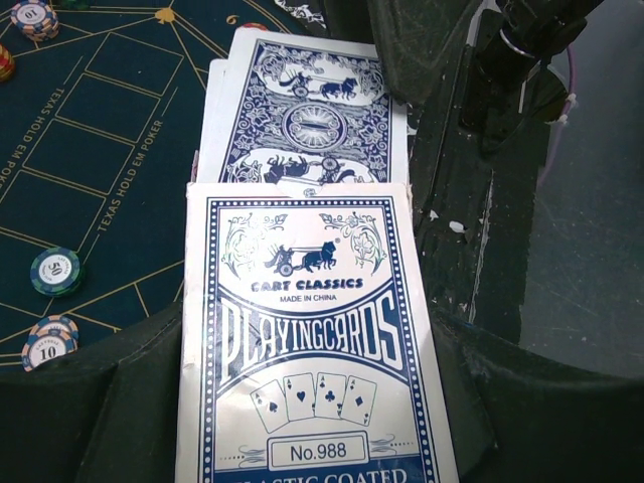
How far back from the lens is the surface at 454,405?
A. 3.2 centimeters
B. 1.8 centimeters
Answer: A. 3.2 centimeters
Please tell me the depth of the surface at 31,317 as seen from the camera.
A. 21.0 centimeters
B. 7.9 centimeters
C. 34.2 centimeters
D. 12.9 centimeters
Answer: C. 34.2 centimeters
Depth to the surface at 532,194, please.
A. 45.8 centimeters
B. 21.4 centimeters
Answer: A. 45.8 centimeters
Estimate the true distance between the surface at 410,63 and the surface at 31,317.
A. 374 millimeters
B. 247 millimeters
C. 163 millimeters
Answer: A. 374 millimeters
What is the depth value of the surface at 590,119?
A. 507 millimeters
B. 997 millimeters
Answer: A. 507 millimeters
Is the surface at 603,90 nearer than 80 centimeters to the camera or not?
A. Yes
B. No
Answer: A. Yes
